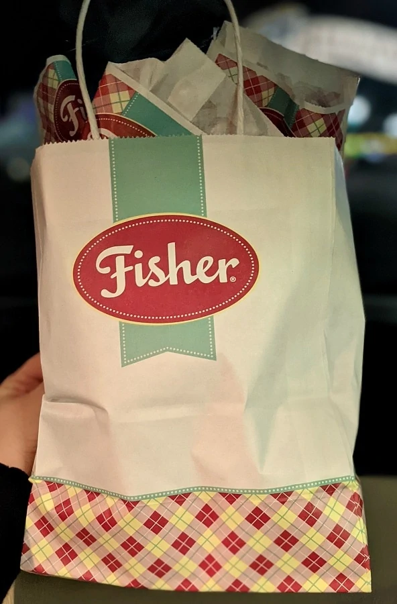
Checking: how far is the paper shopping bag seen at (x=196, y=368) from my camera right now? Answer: I'd estimate 410 mm.
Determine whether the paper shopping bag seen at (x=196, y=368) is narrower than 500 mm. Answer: Yes.
